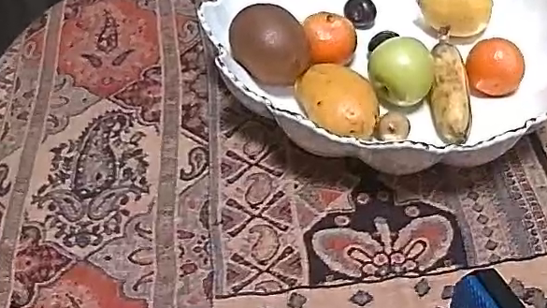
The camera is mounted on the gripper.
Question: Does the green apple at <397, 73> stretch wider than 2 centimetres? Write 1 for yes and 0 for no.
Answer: 1

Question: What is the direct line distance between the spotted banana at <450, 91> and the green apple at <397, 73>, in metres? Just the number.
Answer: 0.04

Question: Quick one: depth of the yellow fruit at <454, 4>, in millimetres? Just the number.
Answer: 420

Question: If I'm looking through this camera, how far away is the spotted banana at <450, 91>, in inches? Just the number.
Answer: 15

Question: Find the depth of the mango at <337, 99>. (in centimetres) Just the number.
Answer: 37

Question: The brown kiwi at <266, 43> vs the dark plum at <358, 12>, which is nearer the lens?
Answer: brown kiwi

